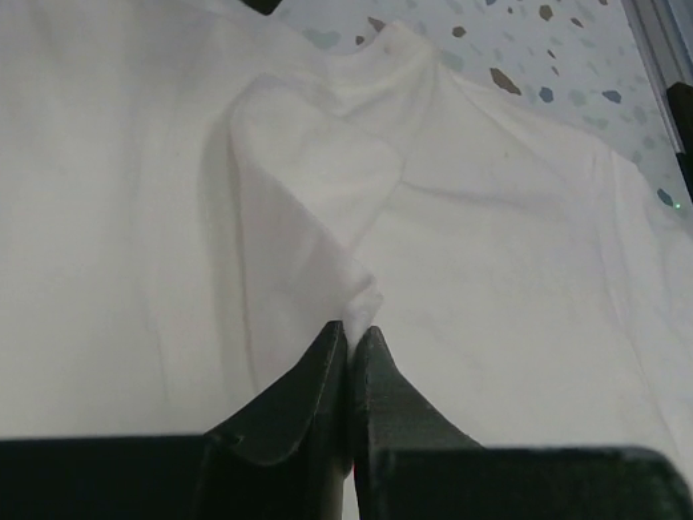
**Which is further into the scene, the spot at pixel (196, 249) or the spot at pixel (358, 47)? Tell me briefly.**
The more distant is the spot at pixel (358, 47).

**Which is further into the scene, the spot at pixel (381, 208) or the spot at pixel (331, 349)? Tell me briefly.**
The more distant is the spot at pixel (381, 208).

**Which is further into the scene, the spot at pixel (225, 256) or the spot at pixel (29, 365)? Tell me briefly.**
The more distant is the spot at pixel (225, 256).

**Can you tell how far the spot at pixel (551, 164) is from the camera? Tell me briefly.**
The depth is 0.319 metres.

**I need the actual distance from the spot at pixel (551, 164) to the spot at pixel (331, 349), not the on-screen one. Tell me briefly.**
roughly 0.254 metres

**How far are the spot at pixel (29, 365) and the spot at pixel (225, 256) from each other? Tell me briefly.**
About 0.078 metres apart.

